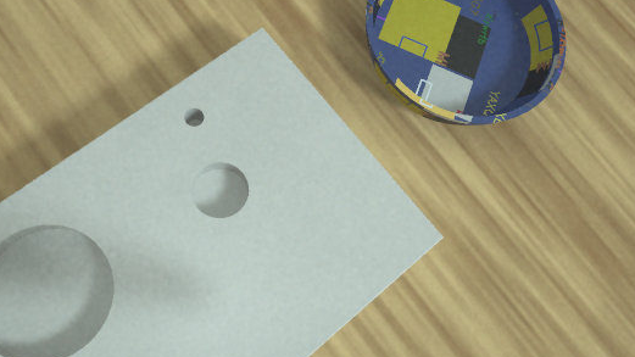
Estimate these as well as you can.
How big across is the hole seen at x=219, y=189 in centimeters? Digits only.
2
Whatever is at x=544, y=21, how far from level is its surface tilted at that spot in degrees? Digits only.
73
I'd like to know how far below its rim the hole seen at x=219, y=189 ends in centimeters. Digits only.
1
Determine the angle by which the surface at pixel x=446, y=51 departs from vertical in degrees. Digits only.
90
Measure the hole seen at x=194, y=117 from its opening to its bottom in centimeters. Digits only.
1
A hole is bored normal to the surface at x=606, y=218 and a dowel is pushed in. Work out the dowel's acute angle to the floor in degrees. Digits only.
90
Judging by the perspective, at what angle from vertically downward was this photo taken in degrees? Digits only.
19
